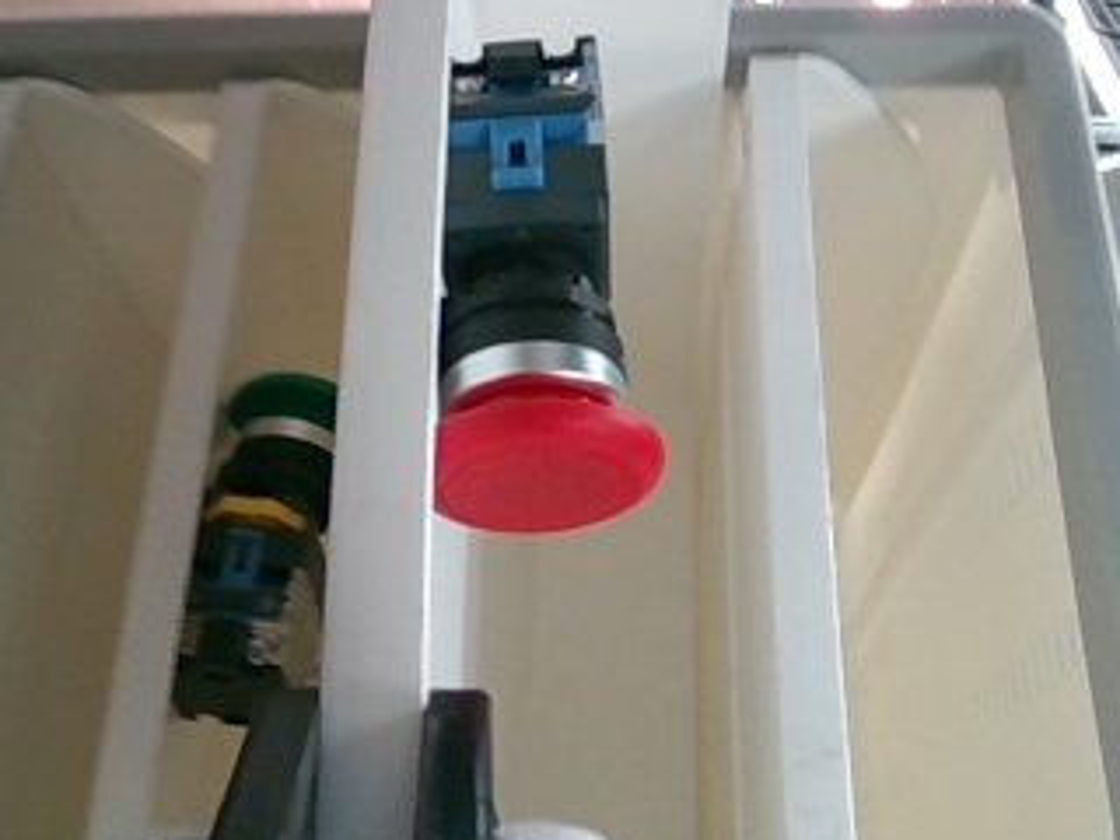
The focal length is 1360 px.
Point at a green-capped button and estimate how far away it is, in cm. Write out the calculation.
Position in the image: (257, 537)
Edges: (238, 721), (277, 373)
Size in pixels = √((277 - 238)² + (721 - 373)²) = 350 px
Real size ≈ 8.1 cm
Distance from the camera = focal length × real size / size in pixels = 1360 × 8.1 / 350 = 31.5 cm
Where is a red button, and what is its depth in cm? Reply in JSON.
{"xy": [544, 418], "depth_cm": 20.0}
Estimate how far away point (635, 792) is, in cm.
30.5
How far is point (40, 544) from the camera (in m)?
0.350
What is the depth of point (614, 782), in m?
0.307
